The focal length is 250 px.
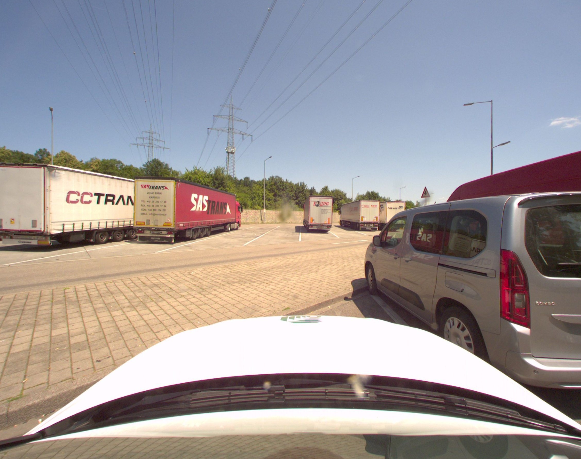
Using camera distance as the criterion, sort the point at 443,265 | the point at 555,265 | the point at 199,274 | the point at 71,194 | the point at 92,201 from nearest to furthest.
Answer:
1. the point at 555,265
2. the point at 443,265
3. the point at 199,274
4. the point at 71,194
5. the point at 92,201

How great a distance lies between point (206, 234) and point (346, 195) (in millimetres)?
58932

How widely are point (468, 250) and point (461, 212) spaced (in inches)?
15.8

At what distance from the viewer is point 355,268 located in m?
7.38

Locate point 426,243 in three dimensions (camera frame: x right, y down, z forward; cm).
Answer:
(174, 17, 316)

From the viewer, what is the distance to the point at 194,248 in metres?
14.1

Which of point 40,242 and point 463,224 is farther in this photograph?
point 40,242

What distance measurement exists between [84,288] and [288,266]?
4.74m

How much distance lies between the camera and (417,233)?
346 cm

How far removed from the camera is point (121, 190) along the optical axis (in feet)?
53.4

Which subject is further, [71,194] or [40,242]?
[71,194]

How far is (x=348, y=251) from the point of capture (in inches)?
440

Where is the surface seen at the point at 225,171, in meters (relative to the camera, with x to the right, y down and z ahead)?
(-12.39, -11.07, 48.15)

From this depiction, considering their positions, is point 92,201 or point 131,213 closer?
point 92,201

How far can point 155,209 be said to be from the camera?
15242 mm

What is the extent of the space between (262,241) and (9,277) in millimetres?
12381

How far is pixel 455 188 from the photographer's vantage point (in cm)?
676

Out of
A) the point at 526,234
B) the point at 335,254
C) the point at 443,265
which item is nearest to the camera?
the point at 526,234

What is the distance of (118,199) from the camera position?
630 inches

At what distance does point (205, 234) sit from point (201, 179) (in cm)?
2609

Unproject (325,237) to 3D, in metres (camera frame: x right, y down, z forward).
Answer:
(3.20, 0.68, 22.74)

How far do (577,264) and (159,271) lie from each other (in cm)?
835

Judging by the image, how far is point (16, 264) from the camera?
31.0 feet
